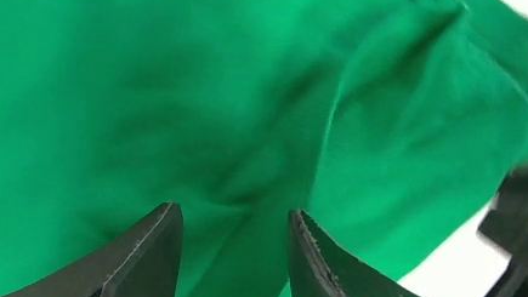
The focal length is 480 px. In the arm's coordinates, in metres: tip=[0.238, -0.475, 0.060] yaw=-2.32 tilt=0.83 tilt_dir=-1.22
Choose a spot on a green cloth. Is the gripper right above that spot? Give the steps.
Green cloth: at (98, 44)
Going straight down, the gripper lands at: (194, 194)
Error right in the picture ≈ -0.033 m
Error up in the picture ≈ 0.055 m
Picture right, in the arm's axes = (cos(yaw), sin(yaw)) = (cos(-2.32), sin(-2.32)) = (-0.681, -0.732)
Picture up, in the arm's axes = (-sin(yaw), cos(yaw)) = (0.732, -0.681)
Move = error right × picture right + error up × picture up = -0.033 × (-0.681, -0.732) + 0.055 × (0.732, -0.681) = (0.063, -0.013) m
New position = tip + move = (0.238, -0.475) + (0.063, -0.013) = (0.301, -0.488) m
Distance to move = √(0.063² + (-0.013)²) = 0.064 m
Lined up (within 0.02 m)? 0.064 ≥ 0.02, so no
